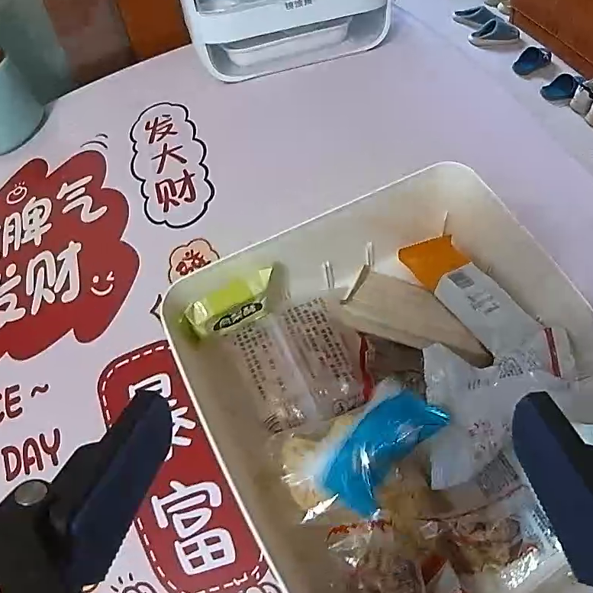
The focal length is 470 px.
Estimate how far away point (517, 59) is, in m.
1.770
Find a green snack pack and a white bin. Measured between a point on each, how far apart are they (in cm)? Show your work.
Green snack pack: at (240, 302), depth ≈ 31.0 cm
White bin: at (256, 17), depth ≈ 47.4 cm
Gap in the image plane ≈ 31.1 cm
Depth gap = 47.4 − 31.0 = 16.4 cm
Distance = √(gap in the image plane² + depth gap²) = √(31.1² + 16.4²) = 35.2 cm
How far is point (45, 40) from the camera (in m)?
0.564
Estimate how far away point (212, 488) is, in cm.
30.5
